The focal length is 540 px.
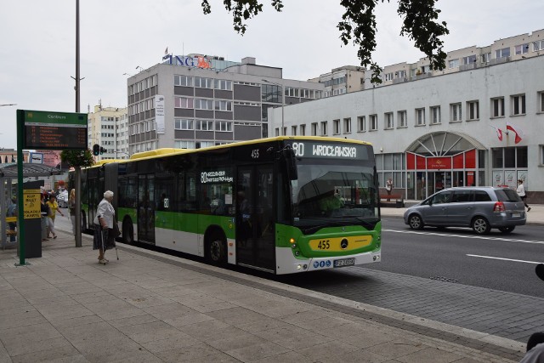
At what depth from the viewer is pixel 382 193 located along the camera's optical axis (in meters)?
40.0

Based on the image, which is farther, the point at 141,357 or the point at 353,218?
the point at 353,218

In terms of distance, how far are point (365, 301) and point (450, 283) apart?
235 centimetres

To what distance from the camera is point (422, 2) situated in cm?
685

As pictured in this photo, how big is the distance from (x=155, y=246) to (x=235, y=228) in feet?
18.9

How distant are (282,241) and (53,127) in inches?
298

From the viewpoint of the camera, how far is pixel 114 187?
1816 cm

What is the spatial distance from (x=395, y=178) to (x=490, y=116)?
33.1 feet

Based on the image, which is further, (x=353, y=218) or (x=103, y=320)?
(x=353, y=218)

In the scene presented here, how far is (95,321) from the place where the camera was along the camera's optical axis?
6844 millimetres

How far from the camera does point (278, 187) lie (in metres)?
9.95

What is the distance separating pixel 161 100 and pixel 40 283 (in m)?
65.7

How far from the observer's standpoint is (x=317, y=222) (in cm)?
991

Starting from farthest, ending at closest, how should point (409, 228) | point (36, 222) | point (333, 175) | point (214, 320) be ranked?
point (409, 228) > point (36, 222) > point (333, 175) > point (214, 320)

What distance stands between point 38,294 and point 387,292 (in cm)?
587

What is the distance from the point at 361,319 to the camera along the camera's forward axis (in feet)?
22.5

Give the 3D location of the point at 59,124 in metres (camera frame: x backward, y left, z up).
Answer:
(-14.06, 5.58, 1.49)

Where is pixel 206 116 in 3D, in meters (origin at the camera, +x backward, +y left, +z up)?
(-79.94, 9.69, 9.76)

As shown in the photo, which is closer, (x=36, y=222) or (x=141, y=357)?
(x=141, y=357)

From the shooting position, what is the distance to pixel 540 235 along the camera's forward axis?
61.2 ft

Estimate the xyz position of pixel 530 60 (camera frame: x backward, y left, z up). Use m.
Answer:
(-35.78, -17.27, 8.05)

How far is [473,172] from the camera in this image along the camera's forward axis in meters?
38.8

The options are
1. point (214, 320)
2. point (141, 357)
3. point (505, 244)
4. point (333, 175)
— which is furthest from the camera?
point (505, 244)
